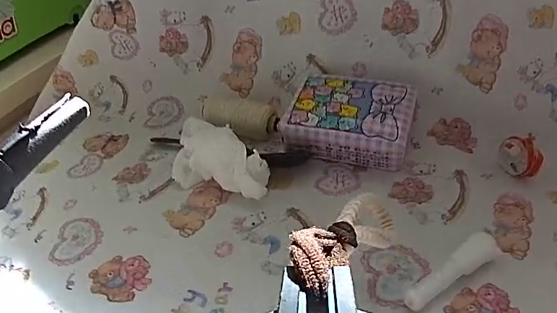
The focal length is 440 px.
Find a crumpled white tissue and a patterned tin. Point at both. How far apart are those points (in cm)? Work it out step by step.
Crumpled white tissue: at (221, 162), depth: about 24.2 cm
Patterned tin: at (351, 120), depth: about 25.0 cm
Gap across the image: about 7.6 cm
Depth gap = 25.0 - 24.2 = 0.8 cm
Distance = sqrt(gap across the image^2 + depth gap^2) = sqrt(7.6^2 + 0.8^2) = 7.6 cm
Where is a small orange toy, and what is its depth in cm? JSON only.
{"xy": [519, 153], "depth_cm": 23.4}
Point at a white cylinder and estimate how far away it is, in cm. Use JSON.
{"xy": [454, 265], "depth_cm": 18.6}
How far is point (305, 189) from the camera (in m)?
0.246
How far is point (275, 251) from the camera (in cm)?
20.9
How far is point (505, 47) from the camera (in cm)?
25.5
